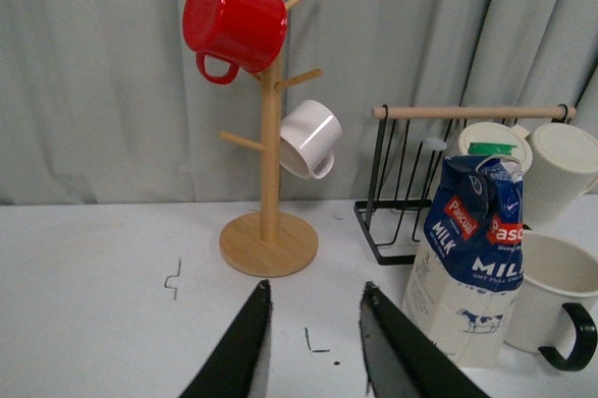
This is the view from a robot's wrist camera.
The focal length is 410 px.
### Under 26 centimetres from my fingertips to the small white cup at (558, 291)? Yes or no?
No

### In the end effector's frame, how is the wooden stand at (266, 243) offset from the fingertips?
Left by 1.5 centimetres, down by 23.3 centimetres, forward by 33.4 centimetres

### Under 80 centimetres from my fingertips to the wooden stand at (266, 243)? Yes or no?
Yes

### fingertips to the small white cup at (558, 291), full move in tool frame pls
Right by 23.5 centimetres, down by 17.0 centimetres, forward by 17.9 centimetres

